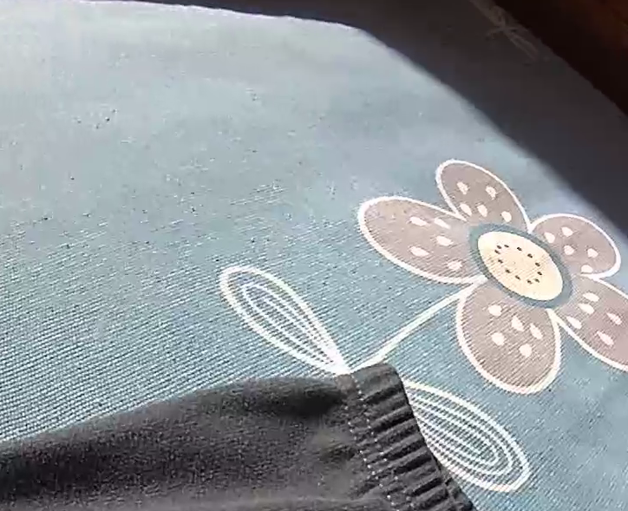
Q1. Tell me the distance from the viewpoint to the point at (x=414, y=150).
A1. 294 mm

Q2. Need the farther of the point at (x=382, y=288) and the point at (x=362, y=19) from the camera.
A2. the point at (x=362, y=19)

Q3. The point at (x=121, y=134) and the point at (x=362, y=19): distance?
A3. 202 mm

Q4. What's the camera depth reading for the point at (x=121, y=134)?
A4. 237 mm

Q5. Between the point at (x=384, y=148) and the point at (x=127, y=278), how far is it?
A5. 140 mm

